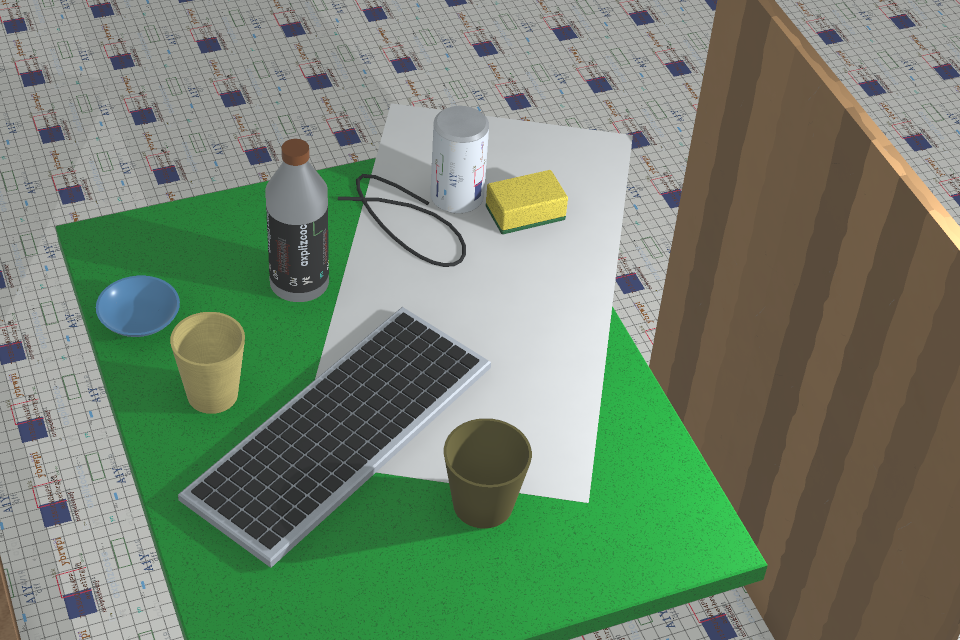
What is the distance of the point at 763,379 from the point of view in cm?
235.3

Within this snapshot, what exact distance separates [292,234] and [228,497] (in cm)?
31.5

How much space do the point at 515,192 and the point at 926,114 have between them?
1544mm

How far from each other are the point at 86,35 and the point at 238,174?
0.512 metres

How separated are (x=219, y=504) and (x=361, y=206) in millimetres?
490

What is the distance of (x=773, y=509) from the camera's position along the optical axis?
7.937 ft

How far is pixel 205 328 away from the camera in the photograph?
186.7 cm

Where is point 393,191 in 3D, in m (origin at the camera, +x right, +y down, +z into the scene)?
(-0.107, -0.159, 2.137)

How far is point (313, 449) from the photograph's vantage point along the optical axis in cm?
182.9

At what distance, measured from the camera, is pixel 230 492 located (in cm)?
178.4

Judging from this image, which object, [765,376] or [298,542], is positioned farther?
[765,376]

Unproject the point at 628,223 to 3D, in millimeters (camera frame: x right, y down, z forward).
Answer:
(267, -173, 3112)

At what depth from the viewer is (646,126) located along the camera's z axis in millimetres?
3301

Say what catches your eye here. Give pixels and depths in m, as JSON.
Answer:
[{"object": "cup", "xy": [486, 464], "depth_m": 1.815}, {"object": "sponge", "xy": [526, 201], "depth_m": 2.082}]

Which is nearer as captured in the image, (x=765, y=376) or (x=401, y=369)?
(x=401, y=369)

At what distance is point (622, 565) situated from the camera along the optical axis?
1769 millimetres

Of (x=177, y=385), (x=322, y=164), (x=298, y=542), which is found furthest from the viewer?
(x=322, y=164)

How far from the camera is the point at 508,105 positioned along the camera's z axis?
130.77 inches
